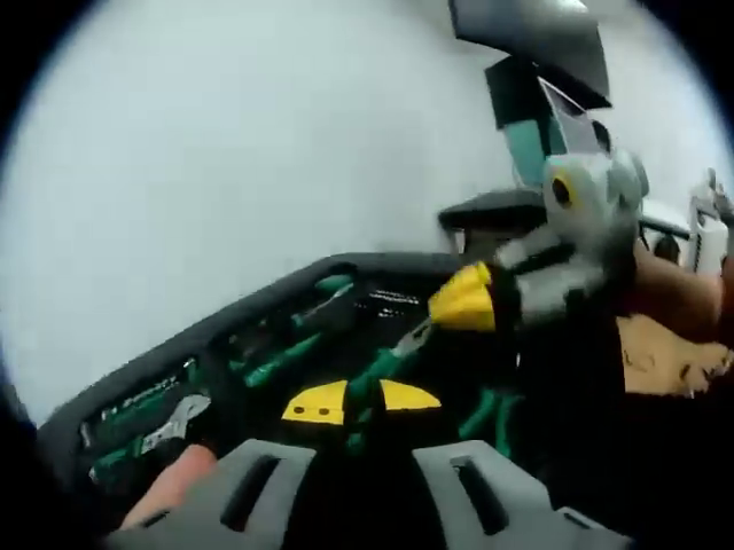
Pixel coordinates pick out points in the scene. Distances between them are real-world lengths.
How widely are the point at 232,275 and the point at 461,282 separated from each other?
54.7cm

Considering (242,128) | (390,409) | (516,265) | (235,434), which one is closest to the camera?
(390,409)

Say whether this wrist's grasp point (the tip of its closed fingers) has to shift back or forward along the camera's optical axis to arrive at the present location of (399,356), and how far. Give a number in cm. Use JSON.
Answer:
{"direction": "forward", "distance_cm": 6.6}

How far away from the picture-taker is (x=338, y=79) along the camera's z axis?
683 millimetres

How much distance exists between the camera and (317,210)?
706 millimetres

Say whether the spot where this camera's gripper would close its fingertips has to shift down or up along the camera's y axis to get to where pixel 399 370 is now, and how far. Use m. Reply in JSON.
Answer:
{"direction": "down", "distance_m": 0.023}

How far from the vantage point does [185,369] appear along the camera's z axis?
219mm

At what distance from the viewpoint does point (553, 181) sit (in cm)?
12.9

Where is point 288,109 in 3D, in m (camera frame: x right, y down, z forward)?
(-0.250, -0.499, 0.580)

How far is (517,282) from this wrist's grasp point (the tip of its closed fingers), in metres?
0.113

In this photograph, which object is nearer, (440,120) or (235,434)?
(235,434)

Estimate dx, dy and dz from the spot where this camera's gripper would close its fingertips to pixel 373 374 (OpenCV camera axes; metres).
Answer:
(0.004, 0.027, 0.053)

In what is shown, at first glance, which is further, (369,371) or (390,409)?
(369,371)

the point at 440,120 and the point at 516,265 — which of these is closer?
the point at 516,265

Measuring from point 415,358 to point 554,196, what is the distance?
168 mm

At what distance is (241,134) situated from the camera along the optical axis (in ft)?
1.627

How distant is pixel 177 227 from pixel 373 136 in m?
0.745

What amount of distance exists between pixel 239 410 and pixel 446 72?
6.208ft

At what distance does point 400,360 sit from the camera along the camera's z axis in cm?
18.6

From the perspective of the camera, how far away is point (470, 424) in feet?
0.370

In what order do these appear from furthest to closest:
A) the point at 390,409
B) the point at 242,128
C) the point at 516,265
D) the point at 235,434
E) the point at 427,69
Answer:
the point at 427,69
the point at 242,128
the point at 516,265
the point at 235,434
the point at 390,409

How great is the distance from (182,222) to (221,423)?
1.595 ft

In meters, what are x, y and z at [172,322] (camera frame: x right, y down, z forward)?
(-0.460, 0.112, 0.415)

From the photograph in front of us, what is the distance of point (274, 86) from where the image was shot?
20.79 inches

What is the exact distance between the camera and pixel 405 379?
164 mm

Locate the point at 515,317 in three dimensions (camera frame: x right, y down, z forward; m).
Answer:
(0.095, 0.029, 0.138)

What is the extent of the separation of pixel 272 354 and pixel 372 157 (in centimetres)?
80.7
